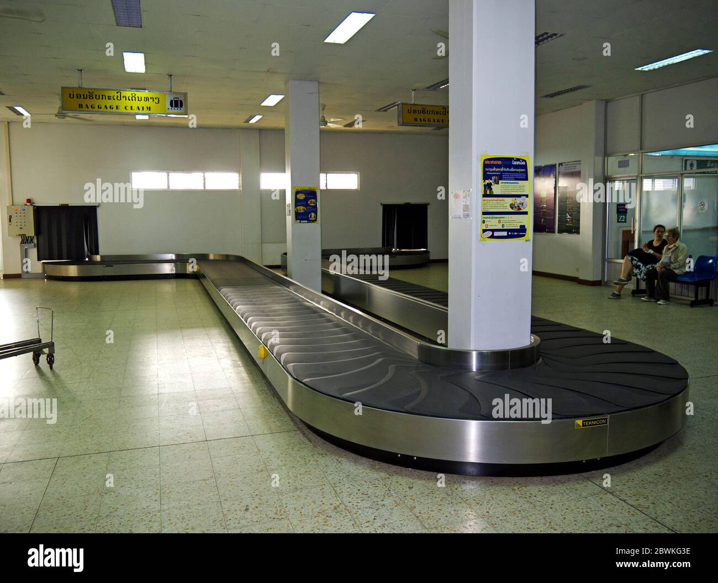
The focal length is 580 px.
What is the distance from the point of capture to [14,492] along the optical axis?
3598 millimetres

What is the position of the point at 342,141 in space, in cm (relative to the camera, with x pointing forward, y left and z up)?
(1898, 53, 486)

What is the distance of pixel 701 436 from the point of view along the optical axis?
444cm

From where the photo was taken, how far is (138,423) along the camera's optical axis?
4.88m

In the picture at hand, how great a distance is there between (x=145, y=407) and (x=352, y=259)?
13.0 metres

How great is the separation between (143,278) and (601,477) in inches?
597

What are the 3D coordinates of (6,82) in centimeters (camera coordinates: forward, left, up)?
(1128, 679, 403)

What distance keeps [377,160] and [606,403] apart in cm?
1634

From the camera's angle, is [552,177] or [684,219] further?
[552,177]

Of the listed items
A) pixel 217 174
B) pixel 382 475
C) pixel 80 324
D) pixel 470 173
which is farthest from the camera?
pixel 217 174

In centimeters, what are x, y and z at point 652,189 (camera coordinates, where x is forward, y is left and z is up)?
(1210, -607, 210)

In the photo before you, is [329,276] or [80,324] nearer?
[80,324]

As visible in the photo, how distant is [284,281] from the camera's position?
11086mm

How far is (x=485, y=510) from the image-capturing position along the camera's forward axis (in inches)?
132

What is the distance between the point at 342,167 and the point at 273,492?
644 inches

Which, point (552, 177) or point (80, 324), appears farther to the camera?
point (552, 177)

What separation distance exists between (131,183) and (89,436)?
14070mm

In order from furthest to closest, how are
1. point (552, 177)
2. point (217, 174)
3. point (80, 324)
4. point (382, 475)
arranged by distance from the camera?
1. point (217, 174)
2. point (552, 177)
3. point (80, 324)
4. point (382, 475)

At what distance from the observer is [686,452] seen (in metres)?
4.16

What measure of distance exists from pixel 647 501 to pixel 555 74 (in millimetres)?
9311

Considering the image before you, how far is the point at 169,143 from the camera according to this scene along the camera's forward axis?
17.4 meters

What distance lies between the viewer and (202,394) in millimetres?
5703

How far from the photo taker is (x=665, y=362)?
504cm
